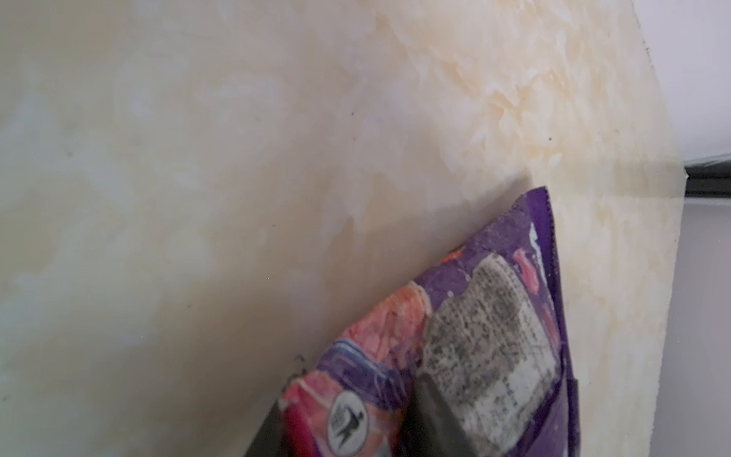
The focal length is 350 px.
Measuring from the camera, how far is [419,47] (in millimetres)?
128

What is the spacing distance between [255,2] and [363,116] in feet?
0.147

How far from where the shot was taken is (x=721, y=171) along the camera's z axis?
1.477 ft

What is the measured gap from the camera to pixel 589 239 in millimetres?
245

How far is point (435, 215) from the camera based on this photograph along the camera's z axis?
0.141 m

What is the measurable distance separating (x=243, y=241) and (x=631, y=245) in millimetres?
336

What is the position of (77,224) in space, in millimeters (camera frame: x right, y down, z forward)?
(-60, -1, 71)

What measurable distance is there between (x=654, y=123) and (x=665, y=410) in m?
0.300

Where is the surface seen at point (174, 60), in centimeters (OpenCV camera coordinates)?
(-4.5, -3.8, 7.8)

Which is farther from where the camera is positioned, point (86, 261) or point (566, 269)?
point (566, 269)

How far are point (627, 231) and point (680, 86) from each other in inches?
8.61

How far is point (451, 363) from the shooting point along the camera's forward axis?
0.332 ft

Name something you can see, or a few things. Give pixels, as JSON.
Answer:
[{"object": "purple packet", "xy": [493, 328]}]

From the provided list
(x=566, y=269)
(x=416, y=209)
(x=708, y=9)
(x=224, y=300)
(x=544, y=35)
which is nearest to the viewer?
(x=224, y=300)

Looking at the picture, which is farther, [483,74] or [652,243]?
[652,243]

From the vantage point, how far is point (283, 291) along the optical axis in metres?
0.102

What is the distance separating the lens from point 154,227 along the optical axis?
8.0 centimetres

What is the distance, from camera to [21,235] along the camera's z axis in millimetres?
66
